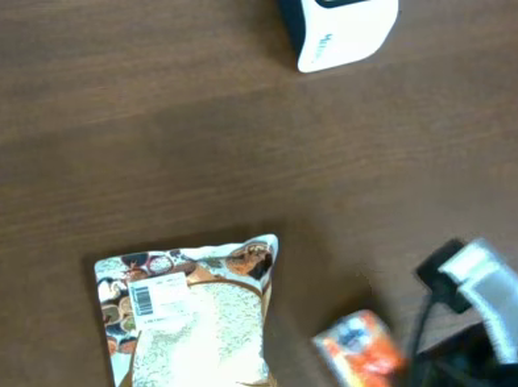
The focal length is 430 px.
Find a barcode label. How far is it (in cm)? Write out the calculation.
Pixel: (160, 295)
Opposite edges: (132, 308), (189, 297)
Apparent span = √((189 − 132)² + (308 − 297)²) = 58 px
Physical span ≈ 4.8 cm
Distance = focal length × physical span / apparent span = 430 × 4.8 / 58 = 35.6 cm
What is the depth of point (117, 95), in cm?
39.7
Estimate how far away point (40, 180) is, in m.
0.376
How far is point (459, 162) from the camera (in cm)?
42.3
